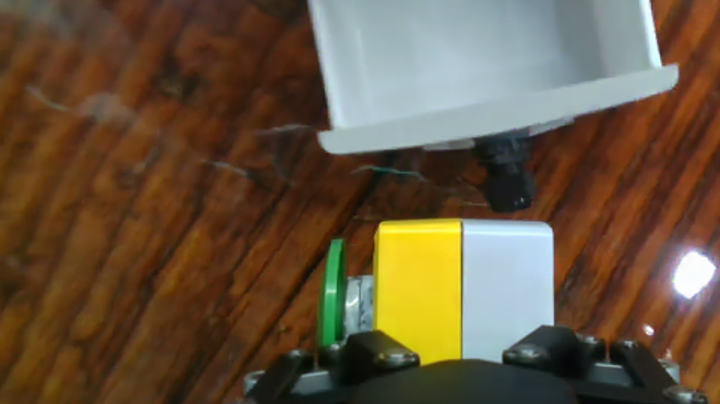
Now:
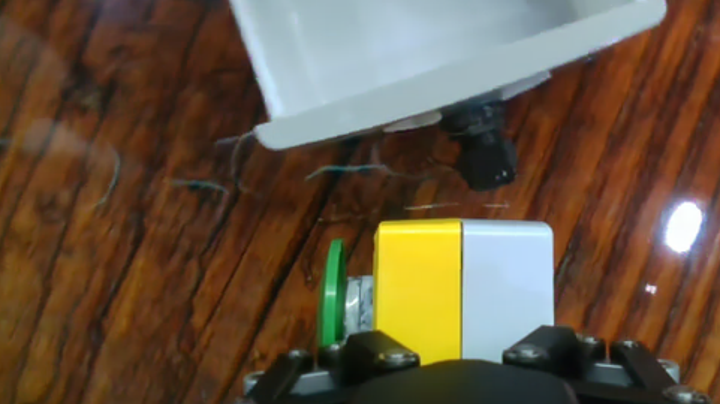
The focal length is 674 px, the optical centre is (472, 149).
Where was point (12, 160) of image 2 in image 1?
[100, 131]
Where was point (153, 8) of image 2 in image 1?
[239, 18]
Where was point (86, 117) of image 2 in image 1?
[169, 103]
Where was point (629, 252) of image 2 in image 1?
[625, 284]
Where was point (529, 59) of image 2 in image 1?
[554, 105]
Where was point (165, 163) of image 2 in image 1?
[229, 151]
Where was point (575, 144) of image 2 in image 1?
[588, 182]
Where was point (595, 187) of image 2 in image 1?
[601, 222]
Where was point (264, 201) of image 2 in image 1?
[309, 195]
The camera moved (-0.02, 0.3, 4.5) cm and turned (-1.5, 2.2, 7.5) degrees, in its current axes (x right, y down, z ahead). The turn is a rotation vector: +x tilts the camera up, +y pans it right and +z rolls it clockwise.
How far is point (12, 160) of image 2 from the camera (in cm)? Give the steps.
In image 1: (100, 131)
Lens distortion: small
Corrected for the turn = (100, 131) rotated by (1.5, -2.2, -7.5) degrees = (65, 164)
Parallax in x = 65 − 12 = 53 px
Pixels from centre = 65 − 472 = -407 px
Depth = (focal length × move right − pixels from centre × move ahead) ÷ parallax = (674 × (-0.02) − (-407) × 4.5) ÷ 53 = (-13.48 − (-1831.5)) ÷ 53 = 1818.02 ÷ 53 = 34.3 cm
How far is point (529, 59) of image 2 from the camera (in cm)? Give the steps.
In image 1: (554, 105)
Lens distortion: small
Corrected for the turn = (554, 105) rotated by (1.5, -2.2, -7.5) degrees = (520, 79)
Parallax in y = 79 − 59 = 20 px
Pixels from centre = 79 − 149 = -70 px
Depth = (focal length × move down − pixels from centre × move ahead) ÷ parallax = (674 × 0.3 − (-70) × 4.5) ÷ 20 = (202.2 − (-315)) ÷ 20 = 517.2 ÷ 20 = 25.9 cm
